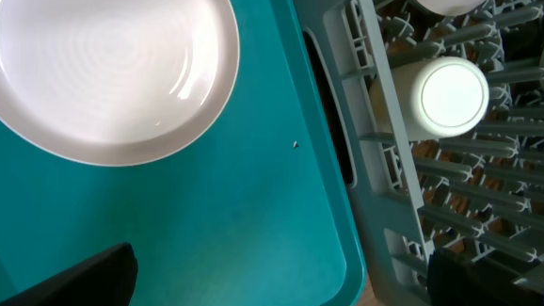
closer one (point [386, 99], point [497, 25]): point [386, 99]
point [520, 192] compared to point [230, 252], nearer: point [230, 252]
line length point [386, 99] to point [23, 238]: 29.5cm
